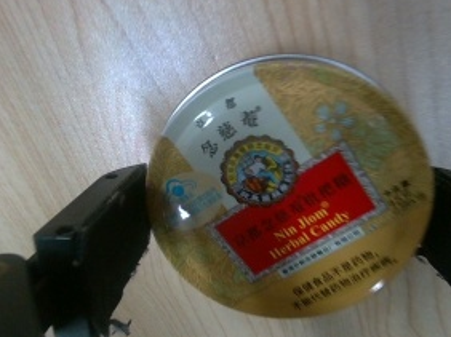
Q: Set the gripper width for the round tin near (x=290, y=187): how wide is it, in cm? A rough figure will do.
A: 6 centimeters.
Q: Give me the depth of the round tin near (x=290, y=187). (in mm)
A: 78 millimeters.
